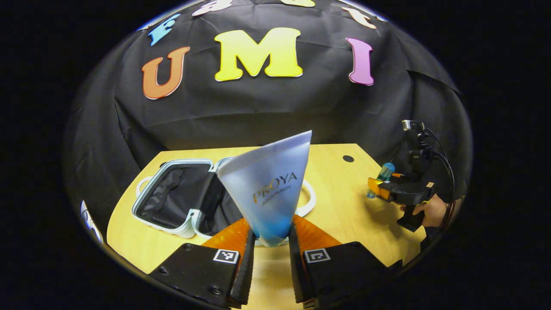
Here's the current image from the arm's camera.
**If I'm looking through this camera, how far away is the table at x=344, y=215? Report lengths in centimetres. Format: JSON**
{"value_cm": 30.8}

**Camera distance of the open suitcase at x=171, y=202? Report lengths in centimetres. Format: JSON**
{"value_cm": 28.3}

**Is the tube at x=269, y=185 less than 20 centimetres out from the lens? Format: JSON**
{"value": true}

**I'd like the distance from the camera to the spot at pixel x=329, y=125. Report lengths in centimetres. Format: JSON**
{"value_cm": 56.9}

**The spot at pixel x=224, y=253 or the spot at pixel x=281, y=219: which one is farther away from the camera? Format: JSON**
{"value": "spot at pixel x=281, y=219"}

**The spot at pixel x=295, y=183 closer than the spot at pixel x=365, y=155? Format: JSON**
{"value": true}

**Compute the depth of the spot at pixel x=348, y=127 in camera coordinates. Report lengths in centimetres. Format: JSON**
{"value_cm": 57.8}

